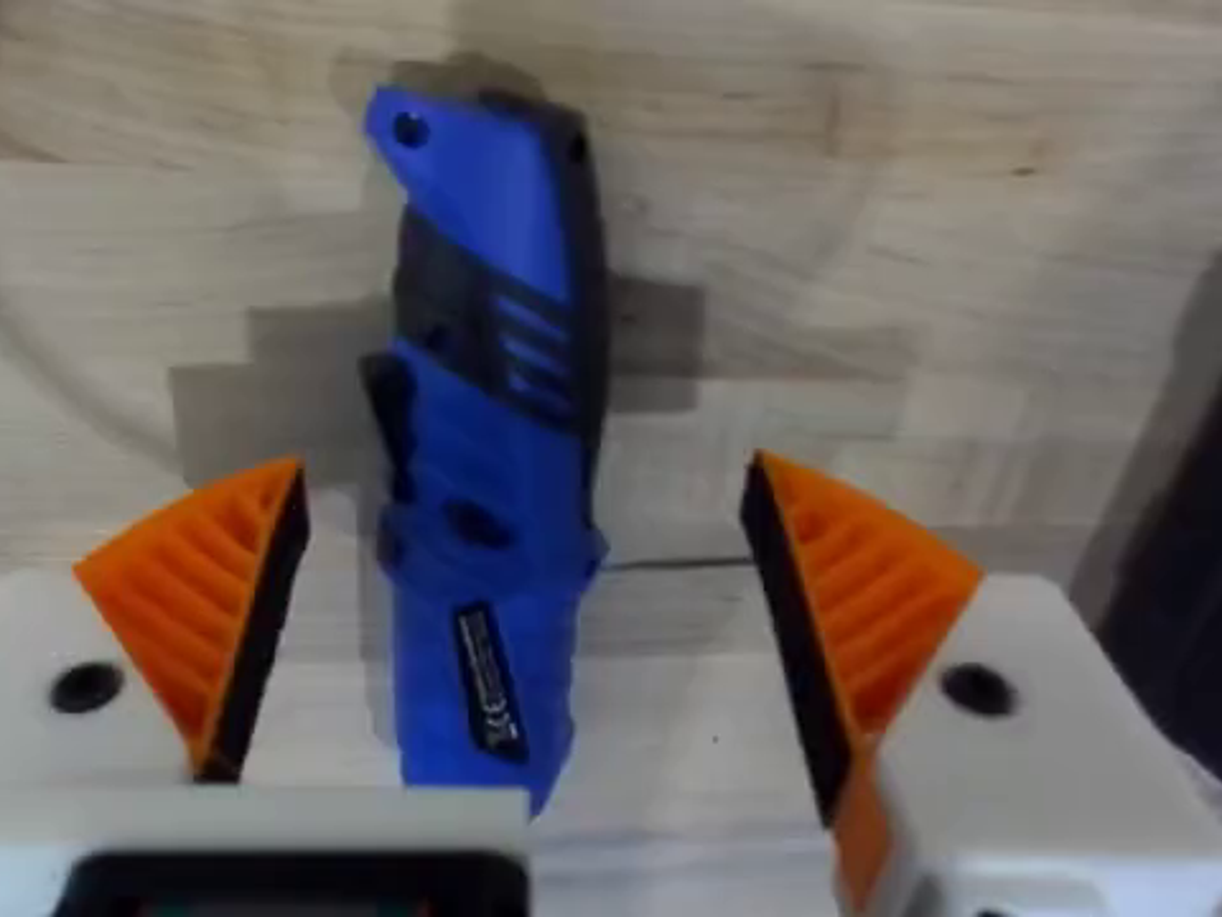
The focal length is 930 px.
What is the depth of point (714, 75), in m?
0.208
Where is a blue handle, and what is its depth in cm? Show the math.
Pixel: (484, 383)
Edges: (387, 448), (596, 450)
Size in pixels = √((596 − 387)² + (450 − 448)²) = 209 px
Actual size ≈ 4.6 cm
Distance = focal length × actual size / size in pixels = 930 × 4.6 / 209 = 20.5 cm
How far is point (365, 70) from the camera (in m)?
0.197
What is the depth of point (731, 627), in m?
0.282
